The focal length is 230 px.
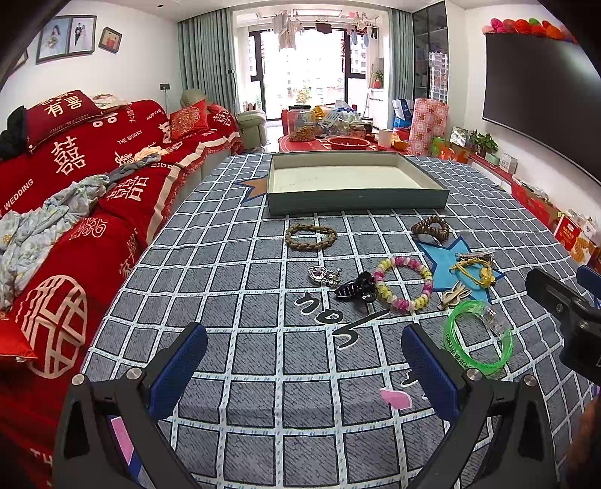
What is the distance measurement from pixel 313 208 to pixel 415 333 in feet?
0.841

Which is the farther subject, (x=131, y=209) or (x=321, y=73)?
(x=321, y=73)

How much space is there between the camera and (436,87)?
1.966 meters

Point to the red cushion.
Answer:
[62,111]

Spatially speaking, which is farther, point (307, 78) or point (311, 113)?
point (307, 78)

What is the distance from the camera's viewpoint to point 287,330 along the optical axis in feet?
0.603

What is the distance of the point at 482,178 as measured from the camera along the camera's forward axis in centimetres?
47.9

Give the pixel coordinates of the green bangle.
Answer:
(477, 340)

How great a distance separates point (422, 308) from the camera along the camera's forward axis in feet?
0.629

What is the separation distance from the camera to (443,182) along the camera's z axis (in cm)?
43.1

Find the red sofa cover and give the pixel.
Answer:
(94, 145)

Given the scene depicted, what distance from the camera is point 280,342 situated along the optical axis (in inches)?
6.90

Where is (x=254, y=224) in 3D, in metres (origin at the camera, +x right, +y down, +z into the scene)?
(-0.065, -0.044, 0.308)

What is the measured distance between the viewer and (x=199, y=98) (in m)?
2.003

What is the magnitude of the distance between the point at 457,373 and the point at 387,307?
13.8 cm

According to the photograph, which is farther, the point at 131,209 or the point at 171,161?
the point at 171,161

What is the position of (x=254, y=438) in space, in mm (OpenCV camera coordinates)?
(-32, 119, 116)

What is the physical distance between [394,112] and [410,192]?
3.356m

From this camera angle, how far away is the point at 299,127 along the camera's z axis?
1197 millimetres

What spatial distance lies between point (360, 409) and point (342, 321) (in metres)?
0.077
